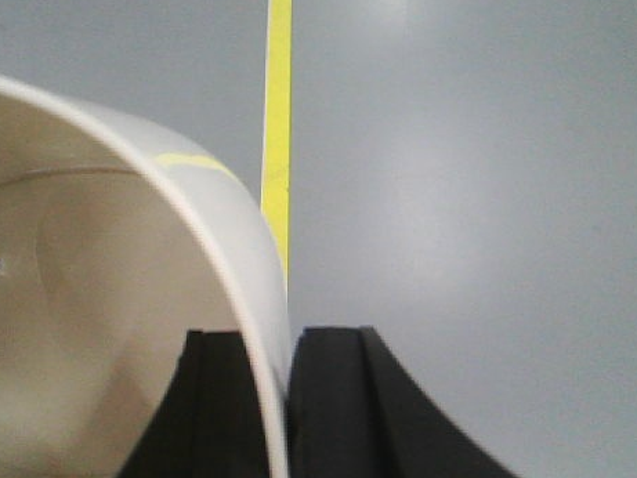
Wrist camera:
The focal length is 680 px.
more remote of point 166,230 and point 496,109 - point 496,109
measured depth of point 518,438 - 1071 millimeters
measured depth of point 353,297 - 1192 millimeters
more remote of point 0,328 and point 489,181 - point 489,181
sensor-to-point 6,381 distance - 203 millimeters
